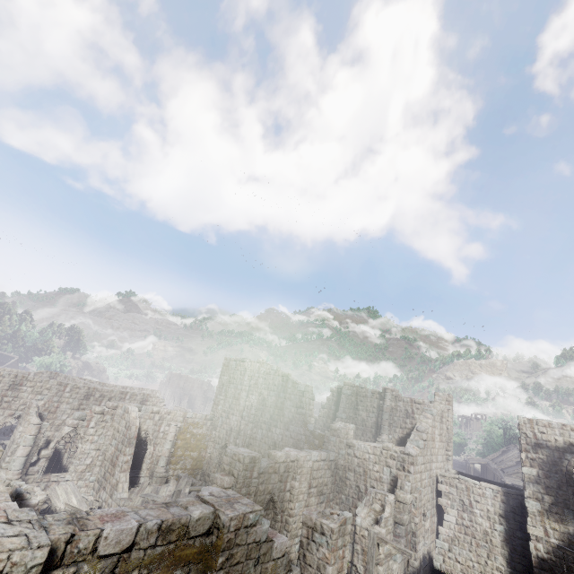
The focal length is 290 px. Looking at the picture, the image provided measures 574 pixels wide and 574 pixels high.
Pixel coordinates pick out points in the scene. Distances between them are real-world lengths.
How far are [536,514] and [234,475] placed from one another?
1810cm

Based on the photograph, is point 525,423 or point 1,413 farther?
point 1,413

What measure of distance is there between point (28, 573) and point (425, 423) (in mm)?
23098

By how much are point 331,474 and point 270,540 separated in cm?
1336

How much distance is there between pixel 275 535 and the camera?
27.7 ft

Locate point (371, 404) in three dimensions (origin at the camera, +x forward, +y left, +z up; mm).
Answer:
(29969, -8850, -12222)

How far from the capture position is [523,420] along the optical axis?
1884 centimetres

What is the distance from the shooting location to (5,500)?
204 inches

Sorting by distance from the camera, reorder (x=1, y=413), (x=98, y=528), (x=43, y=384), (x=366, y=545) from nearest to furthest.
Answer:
(x=98, y=528), (x=366, y=545), (x=1, y=413), (x=43, y=384)

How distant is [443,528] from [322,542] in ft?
52.0

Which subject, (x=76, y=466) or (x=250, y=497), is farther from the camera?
(x=76, y=466)

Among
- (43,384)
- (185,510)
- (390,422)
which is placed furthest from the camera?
(390,422)

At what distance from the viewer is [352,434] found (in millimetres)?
21500

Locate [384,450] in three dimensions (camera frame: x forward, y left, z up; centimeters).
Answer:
(1909, -647, -1089)

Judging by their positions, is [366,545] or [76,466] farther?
[76,466]

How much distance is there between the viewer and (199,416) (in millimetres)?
27922

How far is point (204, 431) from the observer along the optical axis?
28219mm

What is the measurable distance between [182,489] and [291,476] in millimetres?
8743

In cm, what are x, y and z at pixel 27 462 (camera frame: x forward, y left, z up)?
(1808, 1636, -1104)

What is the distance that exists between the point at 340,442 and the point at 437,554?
9.54m

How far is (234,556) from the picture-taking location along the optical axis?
6578 mm

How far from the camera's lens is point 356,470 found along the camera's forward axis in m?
19.7

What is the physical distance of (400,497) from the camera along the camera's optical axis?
16.7 metres
